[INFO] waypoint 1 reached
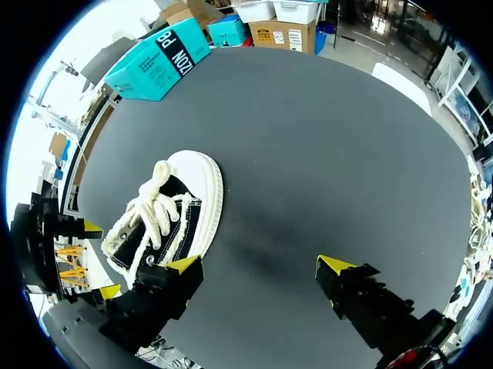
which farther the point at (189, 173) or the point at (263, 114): the point at (263, 114)
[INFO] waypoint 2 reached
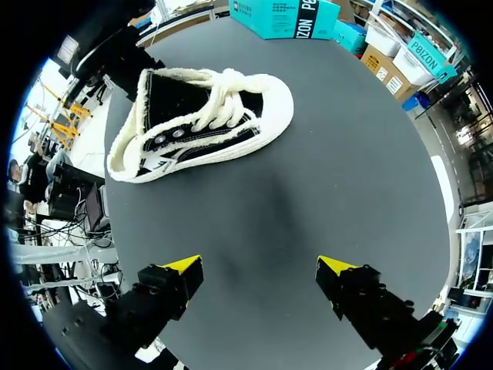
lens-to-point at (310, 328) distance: 7in
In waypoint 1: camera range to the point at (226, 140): 9in
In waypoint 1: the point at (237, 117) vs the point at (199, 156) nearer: the point at (199, 156)
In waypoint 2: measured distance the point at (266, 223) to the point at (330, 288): 5in
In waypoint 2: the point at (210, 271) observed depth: 7in
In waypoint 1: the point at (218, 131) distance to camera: 9in
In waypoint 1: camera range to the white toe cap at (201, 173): 7in
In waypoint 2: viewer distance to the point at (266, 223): 8in
